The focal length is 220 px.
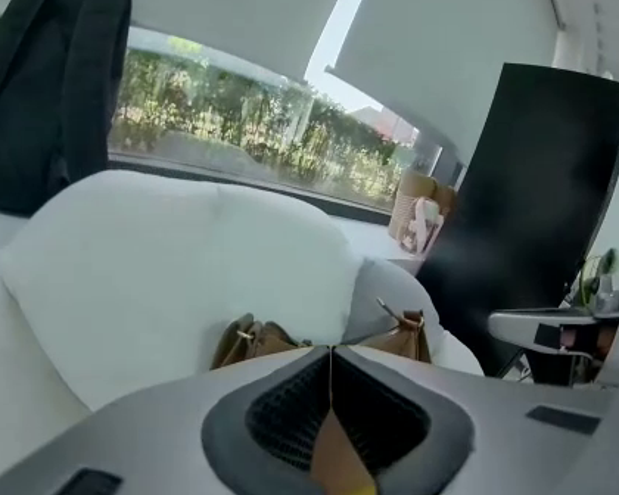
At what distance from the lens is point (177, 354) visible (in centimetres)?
20.6

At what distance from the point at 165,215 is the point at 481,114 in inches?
48.32

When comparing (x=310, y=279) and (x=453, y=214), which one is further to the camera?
(x=453, y=214)

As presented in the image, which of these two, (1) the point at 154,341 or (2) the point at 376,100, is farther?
(2) the point at 376,100

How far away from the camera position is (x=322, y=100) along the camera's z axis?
0.63 meters

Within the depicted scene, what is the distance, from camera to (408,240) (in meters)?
0.70

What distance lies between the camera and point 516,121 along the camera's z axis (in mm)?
374

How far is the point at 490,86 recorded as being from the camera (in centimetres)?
68.1

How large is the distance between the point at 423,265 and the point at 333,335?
1.422 ft

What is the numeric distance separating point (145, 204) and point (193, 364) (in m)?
0.18

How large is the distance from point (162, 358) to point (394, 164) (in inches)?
38.53

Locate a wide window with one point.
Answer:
[255,120]

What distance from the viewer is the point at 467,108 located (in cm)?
70.0

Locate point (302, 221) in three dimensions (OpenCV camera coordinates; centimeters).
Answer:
(-1.0, -3.7, 31.8)

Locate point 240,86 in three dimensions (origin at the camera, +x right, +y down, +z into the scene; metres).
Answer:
(-0.204, -0.456, 0.535)

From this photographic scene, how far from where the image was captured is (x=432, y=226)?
2.148ft

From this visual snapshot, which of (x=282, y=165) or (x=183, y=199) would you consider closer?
(x=183, y=199)

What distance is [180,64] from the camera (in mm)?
441
